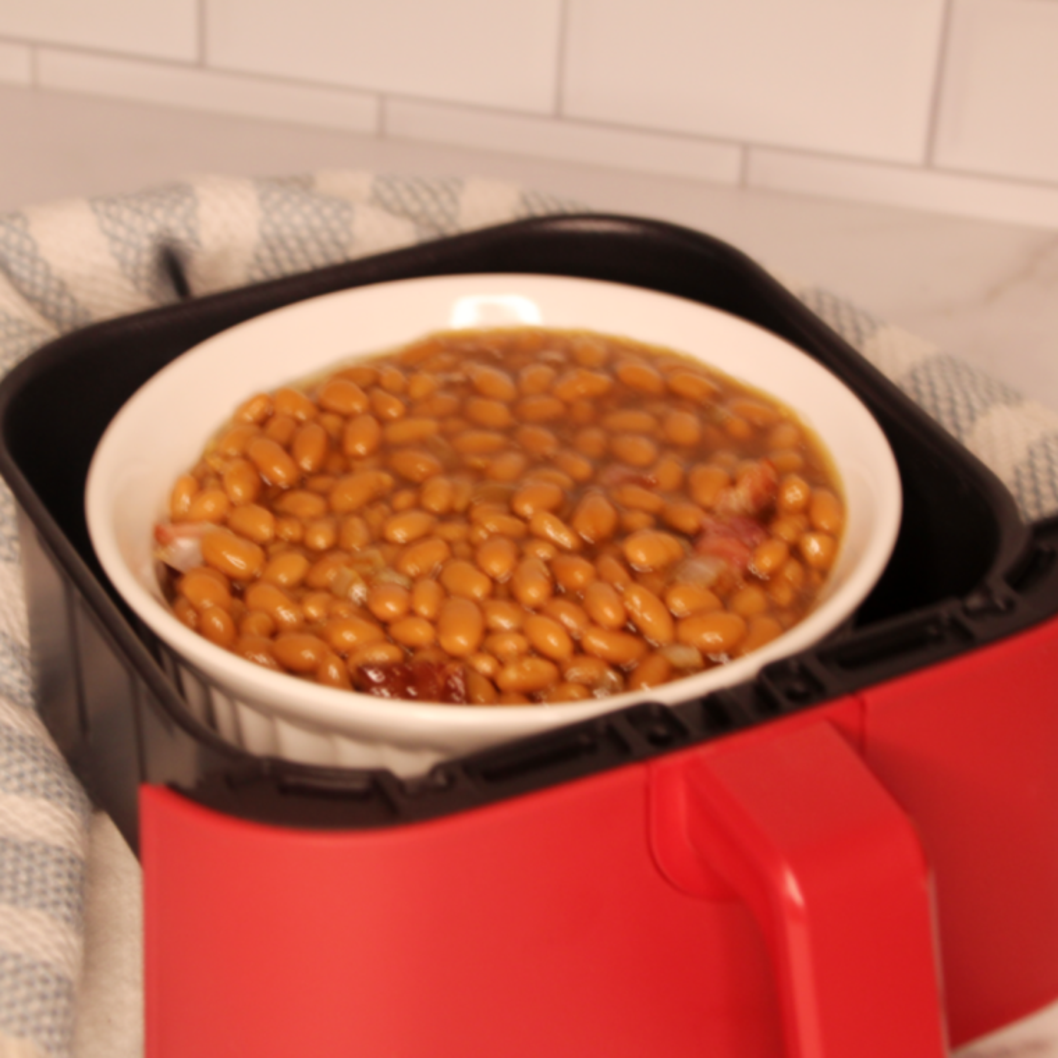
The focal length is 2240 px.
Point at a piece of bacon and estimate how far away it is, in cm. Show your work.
Location: (414, 681)
Edges: (352, 678), (465, 684)
Span in the image = √((465 − 352)² + (684 − 678)²) = 113 px
Actual span ≈ 2.5 cm
Distance from the camera = focal length × actual span ÷ span in the image = 2240 × 2.5 ÷ 113 = 49.6 cm
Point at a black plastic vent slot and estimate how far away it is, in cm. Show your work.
Location: (551, 755)
Edges: (468, 770), (624, 741)
Span in the image = √((624 − 468)² + (770 − 741)²) = 159 px
Actual span ≈ 3.1 cm
Distance from the camera = focal length × actual span ÷ span in the image = 2240 × 3.1 ÷ 159 = 43.7 cm
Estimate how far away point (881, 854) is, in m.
0.420
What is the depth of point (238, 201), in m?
0.676
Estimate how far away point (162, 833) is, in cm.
43.7
